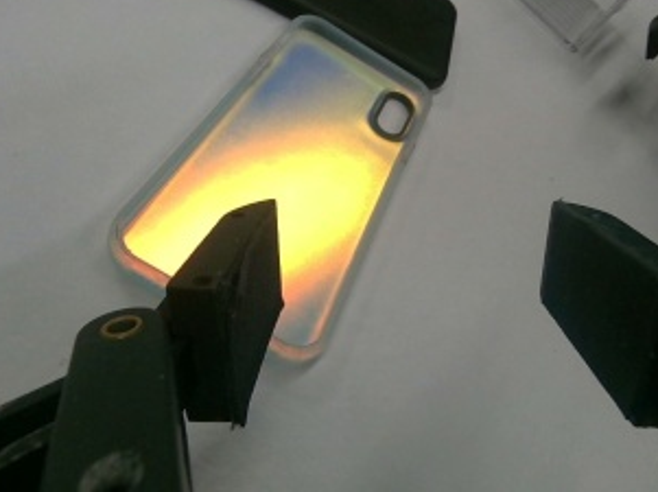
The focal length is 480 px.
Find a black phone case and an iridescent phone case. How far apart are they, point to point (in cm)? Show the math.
Black phone case: pixel (372, 1), depth: about 24.4 cm
Iridescent phone case: pixel (302, 143), depth: about 19.5 cm
Gap in the image plane: about 8.8 cm
Depth gap = 24.4 - 19.5 = 4.9 cm
Distance = sqrt(gap in the image plane^2 + depth gap^2) = sqrt(8.8^2 + 4.9^2) = 10.1 cm
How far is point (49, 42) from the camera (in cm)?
16.7
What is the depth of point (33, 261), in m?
0.134
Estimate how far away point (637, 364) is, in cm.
7.5
